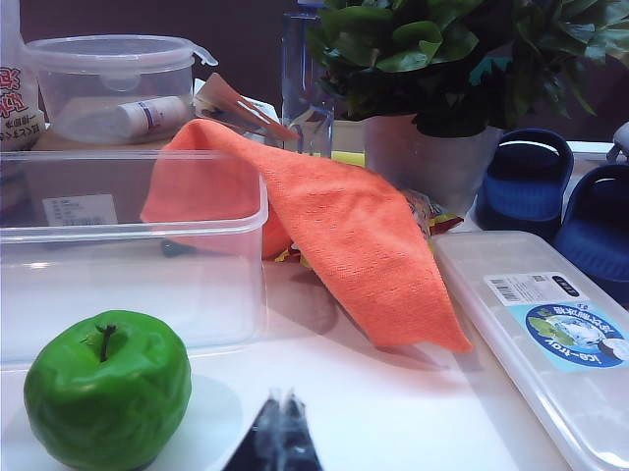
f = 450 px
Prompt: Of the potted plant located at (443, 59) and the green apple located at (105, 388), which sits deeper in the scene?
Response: The potted plant

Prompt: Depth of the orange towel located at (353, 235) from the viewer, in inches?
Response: 12.9 inches

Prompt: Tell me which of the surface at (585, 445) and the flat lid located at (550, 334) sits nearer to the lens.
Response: The surface at (585, 445)

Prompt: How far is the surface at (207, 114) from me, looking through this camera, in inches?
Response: 18.5 inches

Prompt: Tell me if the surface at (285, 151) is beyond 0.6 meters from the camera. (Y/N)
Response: N

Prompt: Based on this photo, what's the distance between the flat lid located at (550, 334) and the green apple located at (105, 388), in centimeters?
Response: 27.5 centimeters

